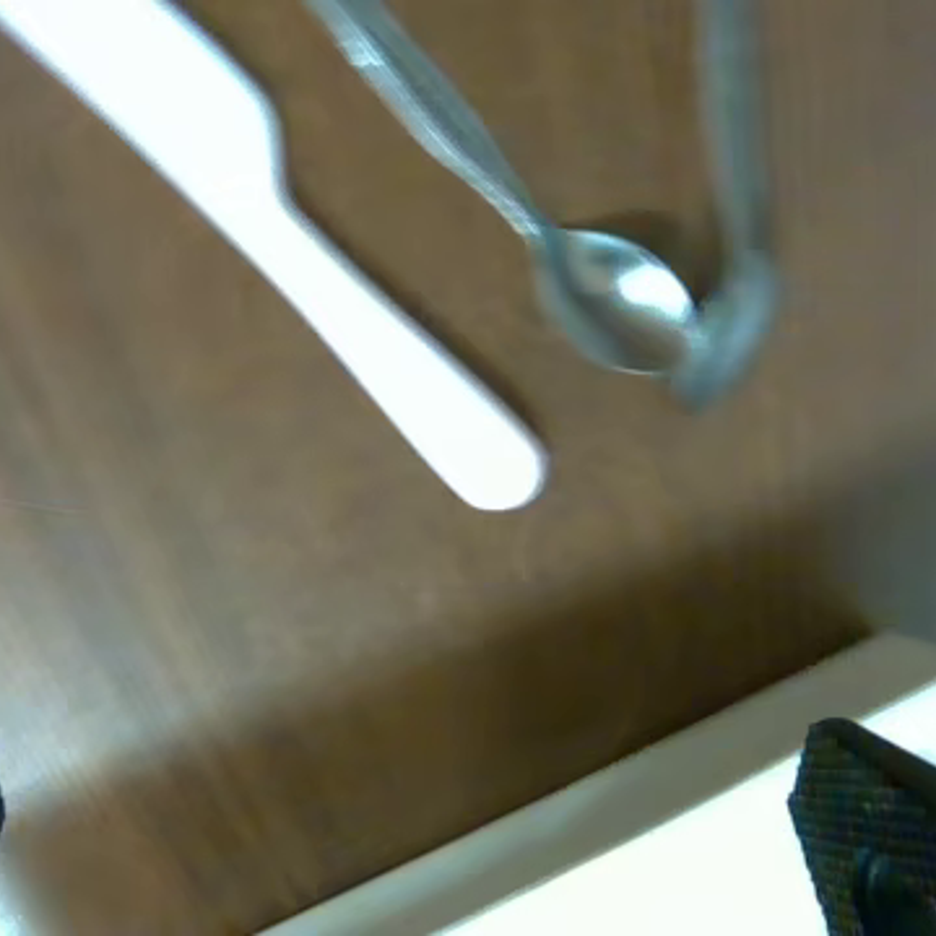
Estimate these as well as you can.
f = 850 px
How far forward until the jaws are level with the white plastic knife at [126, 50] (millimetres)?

108 mm

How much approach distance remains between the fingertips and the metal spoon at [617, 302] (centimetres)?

13.6 cm

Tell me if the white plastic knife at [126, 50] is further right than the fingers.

nope

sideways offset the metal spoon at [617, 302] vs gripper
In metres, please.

0.054 m to the right

